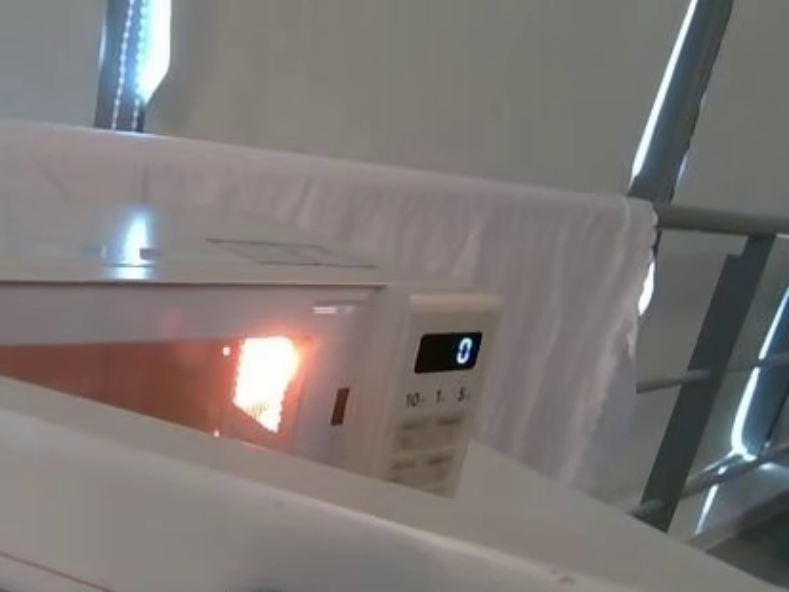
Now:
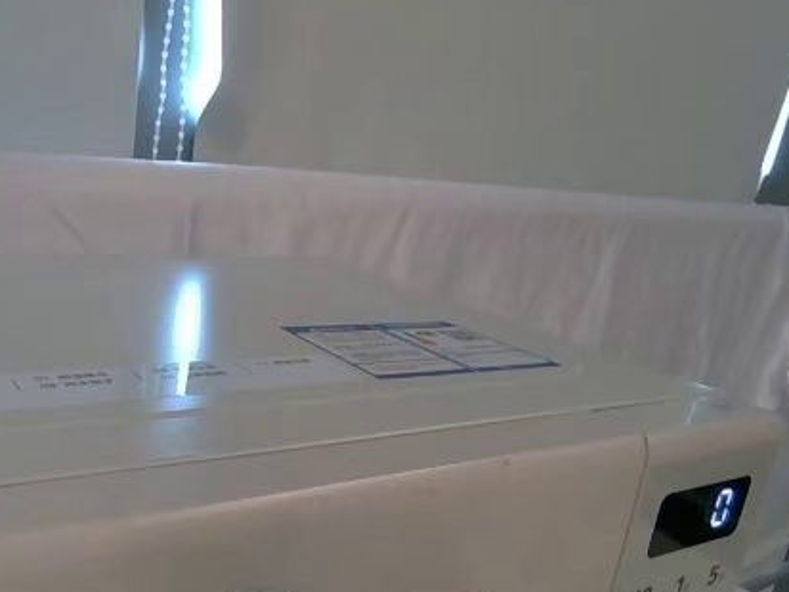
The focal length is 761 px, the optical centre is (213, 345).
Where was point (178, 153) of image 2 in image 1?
[133, 125]
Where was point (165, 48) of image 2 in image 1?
[124, 41]
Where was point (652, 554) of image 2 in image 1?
[417, 371]
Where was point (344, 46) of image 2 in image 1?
[271, 46]
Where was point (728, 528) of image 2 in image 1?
[469, 364]
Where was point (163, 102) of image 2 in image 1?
[121, 85]
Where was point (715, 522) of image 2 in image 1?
[460, 359]
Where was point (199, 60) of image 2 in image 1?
[151, 53]
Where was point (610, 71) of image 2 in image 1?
[496, 77]
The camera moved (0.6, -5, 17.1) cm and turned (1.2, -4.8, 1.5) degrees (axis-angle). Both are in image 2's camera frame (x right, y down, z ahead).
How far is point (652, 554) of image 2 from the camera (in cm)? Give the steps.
Same point in image 1: (417, 371)
Lens distortion: small
Corrected for the turn = (417, 371) rotated by (-1.2, 4.8, -1.5) degrees = (488, 382)
Disparity in y = 382 - 554 = -172 px
Pixels from centre = 382 - 345 = 37 px
Depth = (focal length * move down - pixels from centre * move ahead) / disparity = (761 * (-5) - 37 * 17.1) / (-172) = (-3805 - 632.7) / (-172) = -4437.7 / (-172) = 25.8 cm
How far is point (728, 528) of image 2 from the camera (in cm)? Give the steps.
Same point in image 1: (469, 364)
Lens distortion: too large to triangulate
Estimated depth: about 27.1 cm
